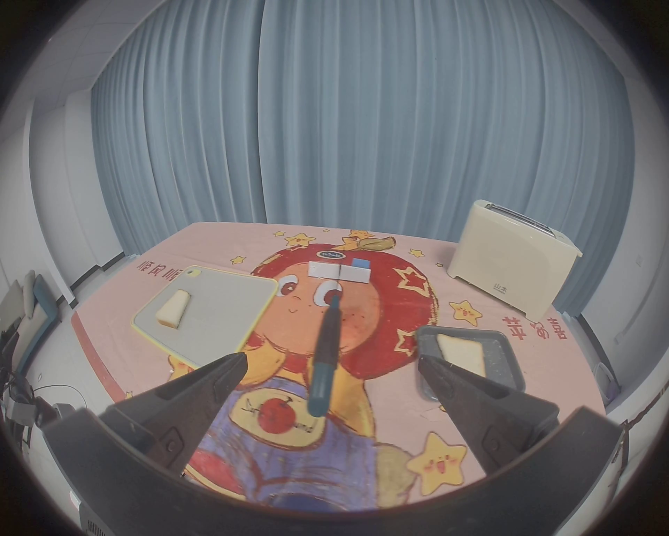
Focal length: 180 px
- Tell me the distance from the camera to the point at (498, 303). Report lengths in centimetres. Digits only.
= 28.0
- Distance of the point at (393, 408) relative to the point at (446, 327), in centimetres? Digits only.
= 14.0
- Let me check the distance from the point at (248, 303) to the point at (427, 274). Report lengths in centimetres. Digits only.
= 35.3
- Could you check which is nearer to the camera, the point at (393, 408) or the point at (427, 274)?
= point at (393, 408)
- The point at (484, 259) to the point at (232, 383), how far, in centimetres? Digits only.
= 40.2
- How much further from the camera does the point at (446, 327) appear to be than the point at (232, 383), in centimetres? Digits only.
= 15.6
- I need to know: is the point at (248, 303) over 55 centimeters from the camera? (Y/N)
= N.
